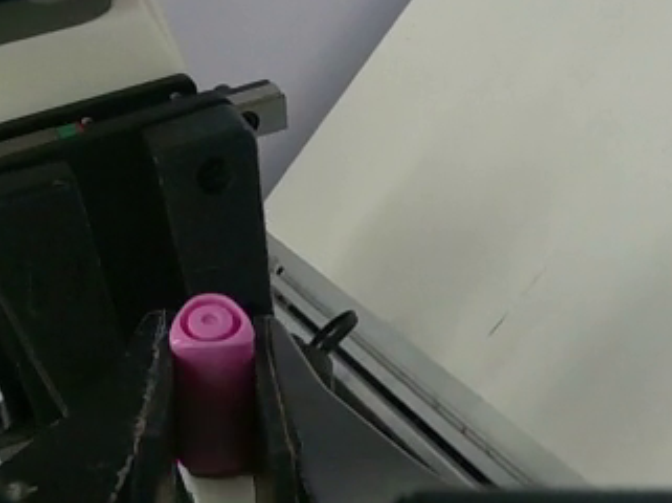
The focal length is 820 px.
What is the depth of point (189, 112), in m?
0.158
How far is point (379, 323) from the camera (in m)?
0.570
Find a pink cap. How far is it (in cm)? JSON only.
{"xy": [210, 330], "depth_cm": 12.7}
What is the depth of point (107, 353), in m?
0.160
